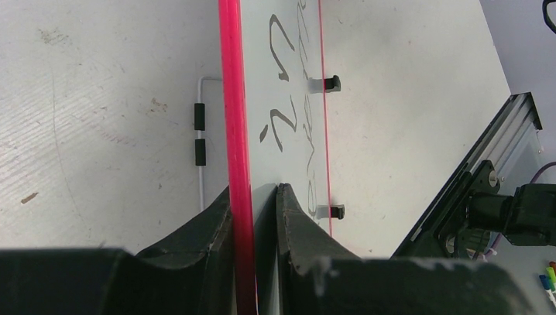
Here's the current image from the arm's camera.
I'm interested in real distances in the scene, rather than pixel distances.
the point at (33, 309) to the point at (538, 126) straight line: 90.5 cm.
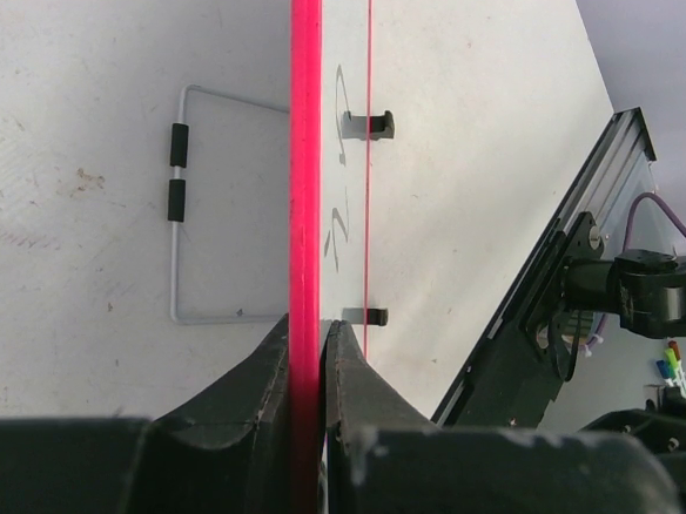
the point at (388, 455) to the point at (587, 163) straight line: 71.9 cm.
